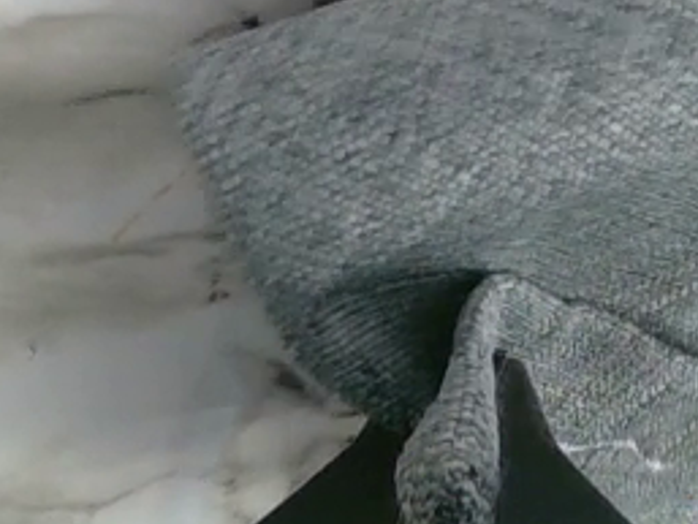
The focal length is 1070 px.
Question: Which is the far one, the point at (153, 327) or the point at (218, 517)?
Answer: The point at (218, 517).

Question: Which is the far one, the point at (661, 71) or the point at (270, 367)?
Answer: The point at (270, 367).

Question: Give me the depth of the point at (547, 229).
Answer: About 13.3 centimeters.

